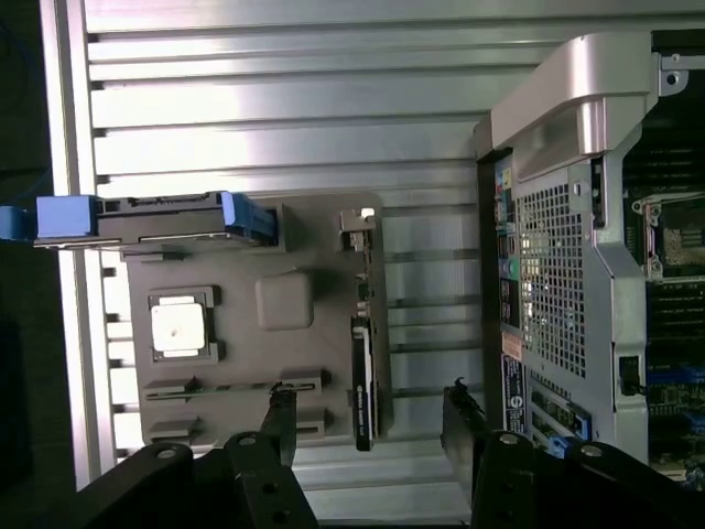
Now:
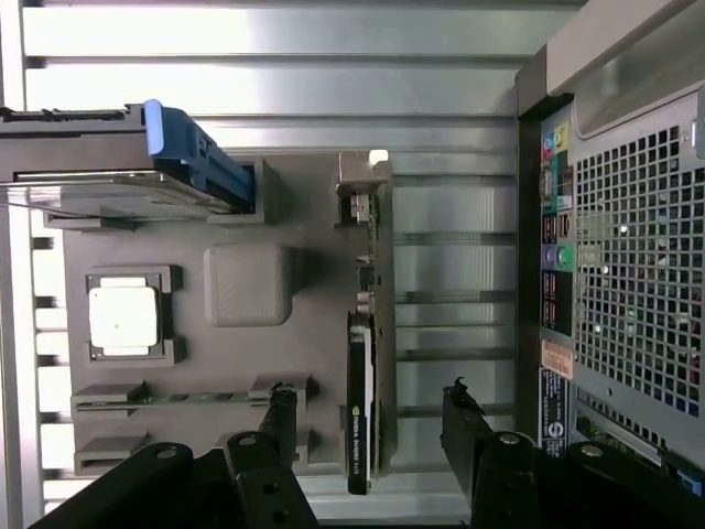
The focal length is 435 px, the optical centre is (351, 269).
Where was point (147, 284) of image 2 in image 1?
[195, 301]
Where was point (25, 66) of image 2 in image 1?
[93, 136]
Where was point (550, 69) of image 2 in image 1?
[494, 131]
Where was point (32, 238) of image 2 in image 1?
[102, 269]
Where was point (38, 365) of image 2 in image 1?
[109, 367]
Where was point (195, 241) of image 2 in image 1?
[231, 266]
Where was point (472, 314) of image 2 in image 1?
[448, 314]
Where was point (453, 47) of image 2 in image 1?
[425, 107]
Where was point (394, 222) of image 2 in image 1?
[384, 244]
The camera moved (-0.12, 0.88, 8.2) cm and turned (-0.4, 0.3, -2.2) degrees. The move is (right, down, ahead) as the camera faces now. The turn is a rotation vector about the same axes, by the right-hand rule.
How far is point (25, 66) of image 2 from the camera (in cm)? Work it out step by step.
In image 1: (93, 136)
Lens distortion: small
Without the rotation = (93, 136) rotated by (0.4, -0.3, 2.2) degrees = (95, 122)
Parallax in x = 95 - 25 = 70 px
Pixels from centre = 95 - 351 = -256 px
Depth = (focal length * move right - pixels from centre * move ahead) / parallax = (435 * (-0.12) - (-256) * 8.2) / 70 = (-52.2 - (-2099.2)) / 70 = 2047 / 70 = 29.2 cm
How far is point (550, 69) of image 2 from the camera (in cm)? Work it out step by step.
In image 1: (494, 131)
Lens distortion: small
Without the rotation = (494, 131) rotated by (0.4, -0.3, 2.2) degrees = (497, 133)
Parallax in y = 133 - 69 = 64 px
Pixels from centre = 133 - 269 = -136 px
Depth = (focal length * move down - pixels from centre * move ahead) / parallax = (435 * 0.88 - (-136) * 8.2) / 64 = (382.8 - (-1115.2)) / 64 = 1498 / 64 = 23.4 cm
